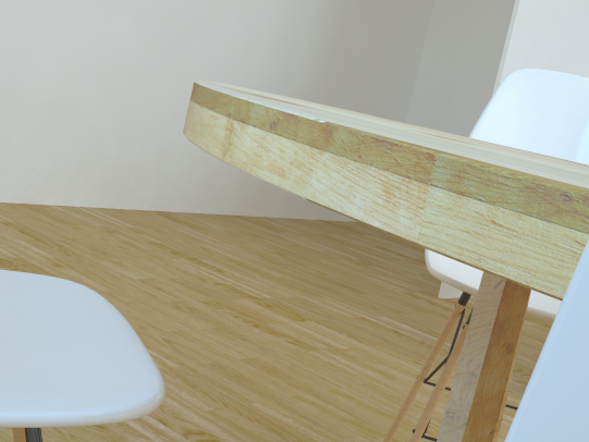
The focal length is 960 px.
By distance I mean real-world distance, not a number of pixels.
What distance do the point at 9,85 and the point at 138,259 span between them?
0.94 meters

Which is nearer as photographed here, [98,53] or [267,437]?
[267,437]

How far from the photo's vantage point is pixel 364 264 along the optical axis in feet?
15.0

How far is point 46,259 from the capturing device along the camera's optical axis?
3153 millimetres

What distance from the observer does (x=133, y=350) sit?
0.92 meters

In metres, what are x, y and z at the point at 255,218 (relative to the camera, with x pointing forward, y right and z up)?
(5.15, -0.21, 0.02)

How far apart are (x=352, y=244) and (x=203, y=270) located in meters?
1.62

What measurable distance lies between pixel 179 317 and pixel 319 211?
2850mm

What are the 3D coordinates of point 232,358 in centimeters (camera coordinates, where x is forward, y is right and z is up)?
(260, -17, -36)

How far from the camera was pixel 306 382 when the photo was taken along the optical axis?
2564mm

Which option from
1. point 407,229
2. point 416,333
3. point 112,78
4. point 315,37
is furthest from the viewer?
point 315,37

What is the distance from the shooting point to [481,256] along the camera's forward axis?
2.13 ft

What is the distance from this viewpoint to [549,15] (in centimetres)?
422

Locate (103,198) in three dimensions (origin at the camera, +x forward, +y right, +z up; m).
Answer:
(4.34, -0.86, 0.10)

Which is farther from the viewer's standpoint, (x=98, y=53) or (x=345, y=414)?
(x=98, y=53)

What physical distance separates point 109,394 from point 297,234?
416cm

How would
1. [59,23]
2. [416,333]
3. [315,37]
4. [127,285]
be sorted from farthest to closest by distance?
[315,37], [59,23], [416,333], [127,285]

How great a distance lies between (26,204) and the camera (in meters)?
4.00

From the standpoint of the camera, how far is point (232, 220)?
16.0 feet

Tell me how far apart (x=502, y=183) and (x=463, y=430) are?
642 millimetres

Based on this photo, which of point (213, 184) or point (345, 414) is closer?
point (345, 414)

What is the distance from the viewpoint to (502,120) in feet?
6.82

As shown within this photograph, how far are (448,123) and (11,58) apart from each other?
3.02 meters
